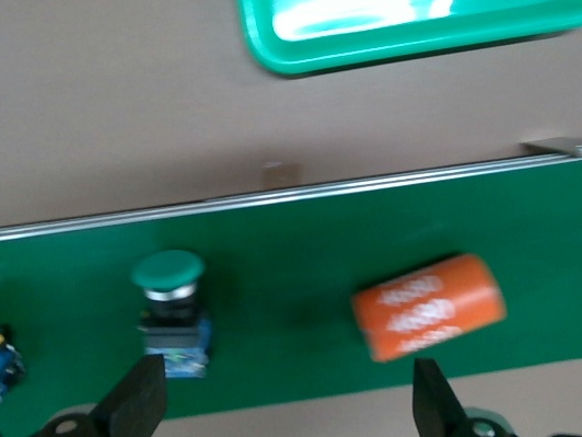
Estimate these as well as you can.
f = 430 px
Operator: From the wrist camera view, is the green button at x=170, y=300 on the gripper's left side? Format: JSON
Robot: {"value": true}
Operator: how far do I still have to push forward to be even with the belt at x=297, y=267
(Unit: inches) No need to be exact. Format: JSON
Robot: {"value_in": 4}
Operator: How far does the arm still need to advance before the fingertips are even with the orange cylinder at x=429, y=305, in inches? No need to be exact. Format: JSON
Robot: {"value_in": 4}
Operator: Left or right: which way must the jaws travel to line up with the orange cylinder at x=429, y=305? Format: JSON
Robot: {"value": "right"}
